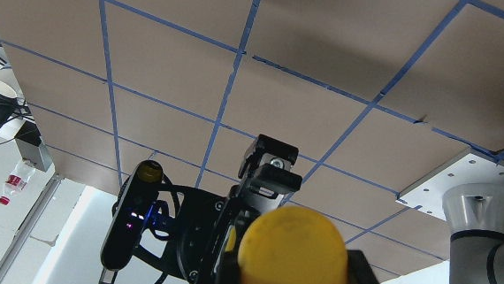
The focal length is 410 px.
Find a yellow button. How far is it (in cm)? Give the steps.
Location: (292, 251)
Opposite edges: (242, 275), (346, 257)
Span in pixels = √((346 - 242)² + (275 - 257)²) = 106 px
Physical span ≈ 3.6 cm
Distance from the camera = focal length × physical span / span in pixels = 410 × 3.6 / 106 = 13.9 cm
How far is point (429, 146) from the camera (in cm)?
75.2
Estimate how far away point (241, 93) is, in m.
0.77
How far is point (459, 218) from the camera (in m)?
0.78
